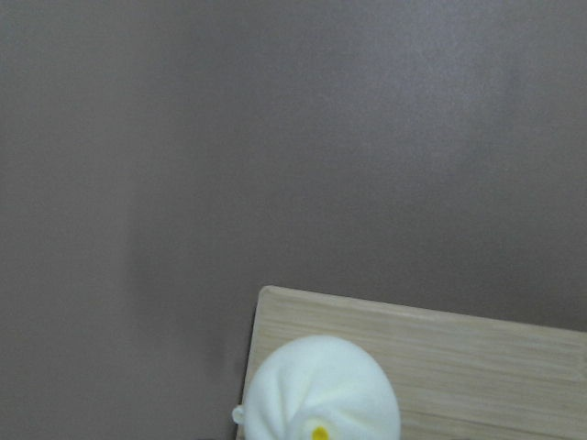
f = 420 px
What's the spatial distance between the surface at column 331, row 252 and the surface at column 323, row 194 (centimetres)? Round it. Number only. 3
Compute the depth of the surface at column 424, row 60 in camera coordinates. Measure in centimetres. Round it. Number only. 21
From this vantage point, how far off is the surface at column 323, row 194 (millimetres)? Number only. 209
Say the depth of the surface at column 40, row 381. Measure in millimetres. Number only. 206
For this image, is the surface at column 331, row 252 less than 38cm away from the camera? Yes
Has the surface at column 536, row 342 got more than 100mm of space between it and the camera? Yes
